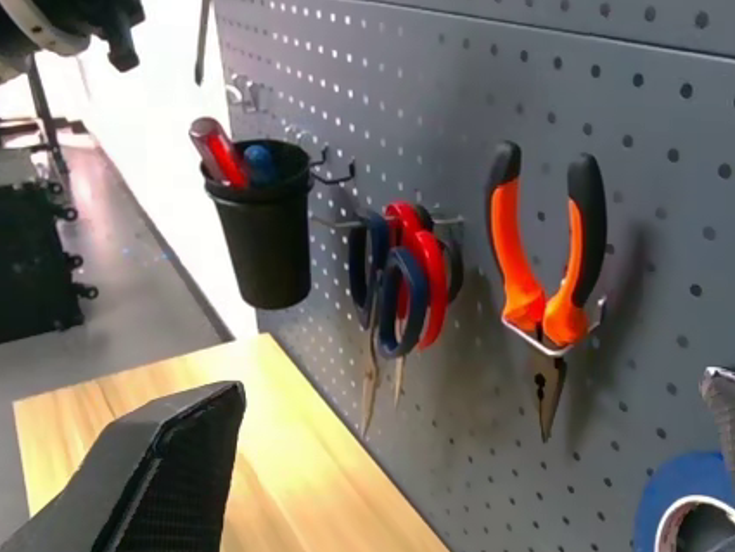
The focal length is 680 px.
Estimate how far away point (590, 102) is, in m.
0.277
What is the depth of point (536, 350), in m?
0.324
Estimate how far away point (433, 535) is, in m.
0.564
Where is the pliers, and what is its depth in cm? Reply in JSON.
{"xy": [552, 322], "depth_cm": 29.5}
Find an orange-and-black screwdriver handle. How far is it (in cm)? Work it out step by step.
Location: (524, 300)
Endpoints: (498, 145), (528, 333)
Apparent span = √((528 − 498)² + (333 − 145)²) = 190 px
True span ≈ 8.4 cm
Distance from the camera = focal length × true span ÷ apparent span = 680 × 8.4 ÷ 190 = 30.1 cm
